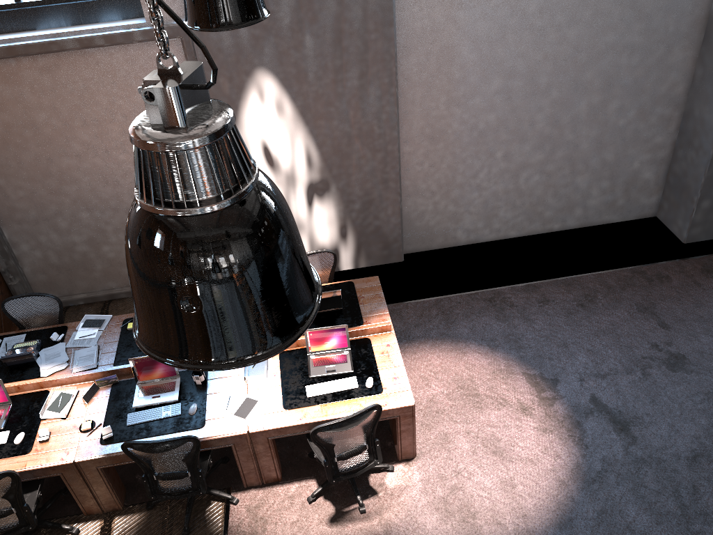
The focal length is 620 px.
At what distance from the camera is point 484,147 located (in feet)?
23.6

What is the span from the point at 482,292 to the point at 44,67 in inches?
203

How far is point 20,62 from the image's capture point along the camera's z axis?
19.3 ft

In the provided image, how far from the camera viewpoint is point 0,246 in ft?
22.8

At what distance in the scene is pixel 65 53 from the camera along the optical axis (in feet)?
19.4

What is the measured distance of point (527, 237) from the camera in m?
8.04

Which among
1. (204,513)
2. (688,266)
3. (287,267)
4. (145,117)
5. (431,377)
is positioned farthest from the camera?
(688,266)

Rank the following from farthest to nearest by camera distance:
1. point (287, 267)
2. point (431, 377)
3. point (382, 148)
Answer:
point (382, 148) → point (431, 377) → point (287, 267)

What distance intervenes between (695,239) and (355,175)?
437 cm

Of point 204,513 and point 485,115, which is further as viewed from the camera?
point 485,115

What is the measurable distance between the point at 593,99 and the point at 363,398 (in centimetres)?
443

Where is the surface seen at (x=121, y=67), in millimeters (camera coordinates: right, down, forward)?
(-2306, -1958, 6060)

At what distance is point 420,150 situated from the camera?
7.09m

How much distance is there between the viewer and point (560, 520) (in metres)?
4.94

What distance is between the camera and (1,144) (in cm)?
634

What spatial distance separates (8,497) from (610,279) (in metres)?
6.35

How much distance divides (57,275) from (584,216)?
661cm

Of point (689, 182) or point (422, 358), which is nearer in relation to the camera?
point (422, 358)

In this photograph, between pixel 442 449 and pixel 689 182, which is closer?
pixel 442 449

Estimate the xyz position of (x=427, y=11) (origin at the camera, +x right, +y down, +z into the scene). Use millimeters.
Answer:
(714, -2559, 6176)

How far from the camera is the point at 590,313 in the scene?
6.79 meters

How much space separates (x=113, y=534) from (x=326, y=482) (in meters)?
1.81

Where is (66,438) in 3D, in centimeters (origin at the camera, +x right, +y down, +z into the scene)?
(-236, 139, 503)
